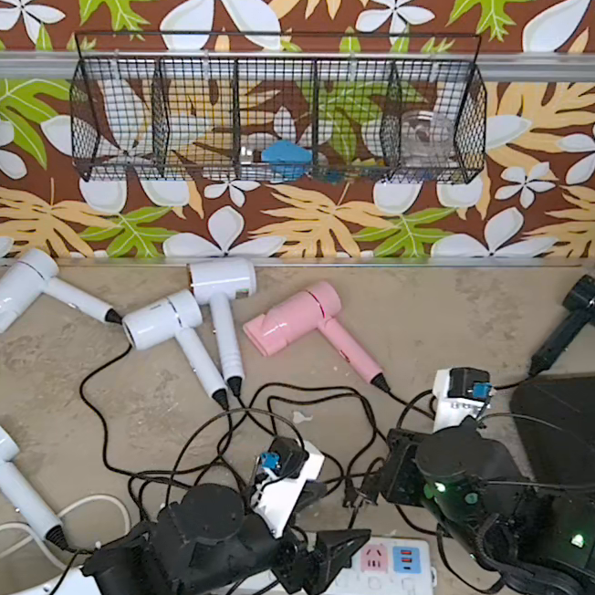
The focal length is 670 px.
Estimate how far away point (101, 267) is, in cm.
124.8
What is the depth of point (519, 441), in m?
1.00
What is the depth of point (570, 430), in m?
0.96
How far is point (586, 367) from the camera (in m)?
1.11
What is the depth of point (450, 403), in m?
0.65
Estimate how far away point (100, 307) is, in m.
1.13
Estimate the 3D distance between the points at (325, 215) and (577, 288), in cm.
44.4
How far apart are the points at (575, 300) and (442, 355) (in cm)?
24.9
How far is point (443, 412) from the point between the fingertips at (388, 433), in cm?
11.0
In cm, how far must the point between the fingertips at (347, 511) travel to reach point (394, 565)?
18.3
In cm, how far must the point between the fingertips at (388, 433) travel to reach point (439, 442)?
19.2
